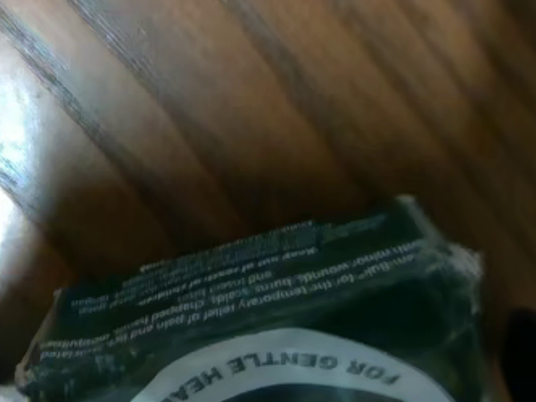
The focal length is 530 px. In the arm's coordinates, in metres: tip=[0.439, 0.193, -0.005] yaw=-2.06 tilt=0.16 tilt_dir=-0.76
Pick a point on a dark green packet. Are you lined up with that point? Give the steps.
Dark green packet: pixel (278, 352)
Going straight down, the gripper lands at: (228, 367)
Gap right in the image: about 0.005 m
Gap up in the image: about 0.018 m
Image right, in the arm's axes = (cos(yaw), sin(yaw)) = (cos(-2.06), sin(-2.06)) = (-0.470, -0.883)
Image up, in the arm's axes = (-sin(yaw), cos(yaw)) = (0.883, -0.470)
Move = gap right * image right + gap up * image up = 0.005 * (-0.470, -0.883) + 0.018 * (0.883, -0.470) = (0.014, -0.013) m
New position = tip + move = (0.439, 0.193) + (0.014, -0.013) = (0.453, 0.180) m
Distance to move = sqrt(0.014^2 + (-0.013)^2) = 0.019 m
Lined up (within 0.02 m)? 0.019 < 0.02, so yes
